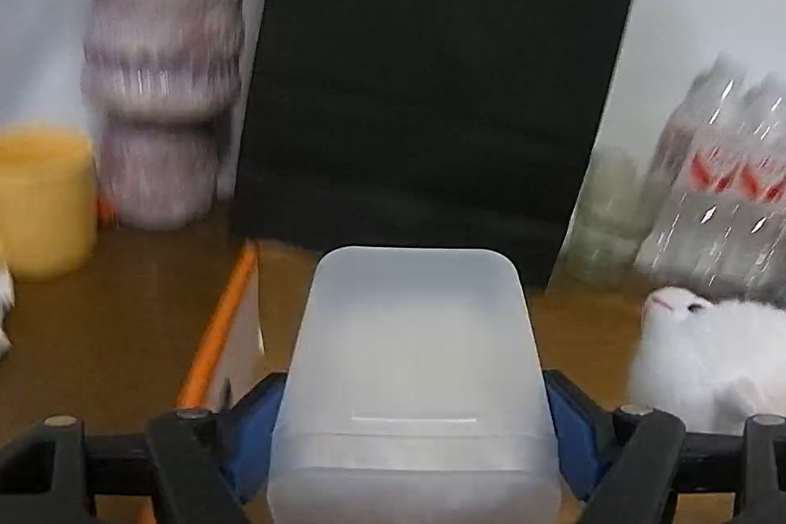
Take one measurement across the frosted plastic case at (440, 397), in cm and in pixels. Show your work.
Actual size ≈ 5.5 cm
Edges: (283, 397), (546, 397)
Apparent size = 546 - 283 = 263 px
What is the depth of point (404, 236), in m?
0.460
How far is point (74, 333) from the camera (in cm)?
32.6
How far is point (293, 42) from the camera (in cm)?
40.3
